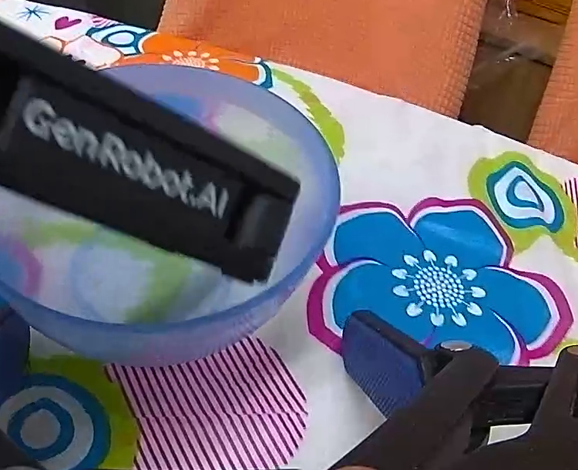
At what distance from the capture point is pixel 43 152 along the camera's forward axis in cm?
6.8

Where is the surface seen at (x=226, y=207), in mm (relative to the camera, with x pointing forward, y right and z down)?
(95, -10, -5)

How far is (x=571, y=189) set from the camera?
23.3 centimetres

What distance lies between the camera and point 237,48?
2.241 feet

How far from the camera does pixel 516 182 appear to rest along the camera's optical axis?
0.757ft

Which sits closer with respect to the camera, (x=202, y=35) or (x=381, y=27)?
(x=381, y=27)

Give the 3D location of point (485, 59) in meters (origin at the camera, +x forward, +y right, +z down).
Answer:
(0.810, 0.305, -0.255)

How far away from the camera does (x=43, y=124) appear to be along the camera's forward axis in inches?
2.63

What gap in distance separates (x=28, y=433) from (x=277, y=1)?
608 millimetres

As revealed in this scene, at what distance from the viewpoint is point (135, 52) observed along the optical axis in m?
0.26

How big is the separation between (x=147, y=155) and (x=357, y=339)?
0.248 feet

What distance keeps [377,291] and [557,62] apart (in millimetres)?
528

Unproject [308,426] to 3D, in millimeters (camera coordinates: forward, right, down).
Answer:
(150, 6, 52)

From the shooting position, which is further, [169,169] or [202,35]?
[202,35]

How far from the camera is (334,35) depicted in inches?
24.83

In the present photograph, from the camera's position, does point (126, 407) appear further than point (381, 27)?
No

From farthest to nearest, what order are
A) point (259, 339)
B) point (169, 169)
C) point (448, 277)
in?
point (448, 277)
point (259, 339)
point (169, 169)

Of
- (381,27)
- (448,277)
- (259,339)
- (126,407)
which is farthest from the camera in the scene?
(381,27)

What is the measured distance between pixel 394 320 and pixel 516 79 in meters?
0.76

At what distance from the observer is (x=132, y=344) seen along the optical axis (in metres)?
0.12

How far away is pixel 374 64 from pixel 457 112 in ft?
0.35

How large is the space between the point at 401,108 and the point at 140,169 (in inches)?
7.72

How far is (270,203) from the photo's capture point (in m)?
0.10
